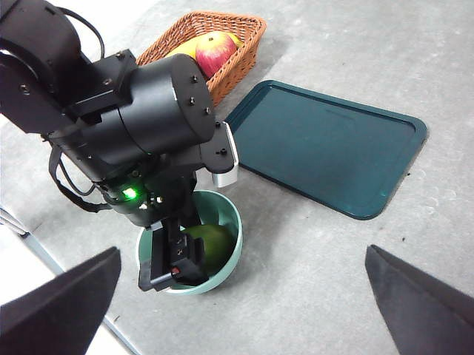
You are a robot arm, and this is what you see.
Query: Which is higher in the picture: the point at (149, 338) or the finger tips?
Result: In the picture, the finger tips appear higher than the point at (149, 338).
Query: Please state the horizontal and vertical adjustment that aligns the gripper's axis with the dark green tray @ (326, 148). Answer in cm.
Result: You'd move 11.2 centimetres to the right and 5.5 centimetres down.
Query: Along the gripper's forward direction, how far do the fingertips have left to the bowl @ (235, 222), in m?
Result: 0.224 metres forward.
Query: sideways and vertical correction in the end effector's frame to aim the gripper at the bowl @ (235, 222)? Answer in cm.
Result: To line the gripper up with the bowl @ (235, 222) in its own frame, it should move 0.8 centimetres to the left and 11.1 centimetres down.
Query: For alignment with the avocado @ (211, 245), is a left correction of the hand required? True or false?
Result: true
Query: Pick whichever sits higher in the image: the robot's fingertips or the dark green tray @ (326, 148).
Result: The dark green tray @ (326, 148) is higher in the image.
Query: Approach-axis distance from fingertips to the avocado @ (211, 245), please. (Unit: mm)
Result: Roughly 198 millimetres ahead of the tips.
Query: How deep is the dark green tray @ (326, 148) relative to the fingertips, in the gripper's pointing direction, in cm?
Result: Approx. 32.7 centimetres.
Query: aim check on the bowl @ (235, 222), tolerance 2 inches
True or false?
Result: false
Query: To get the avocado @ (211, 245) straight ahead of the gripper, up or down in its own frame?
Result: To aim directly at the avocado @ (211, 245), the end effector must shift, in its own frame, down.
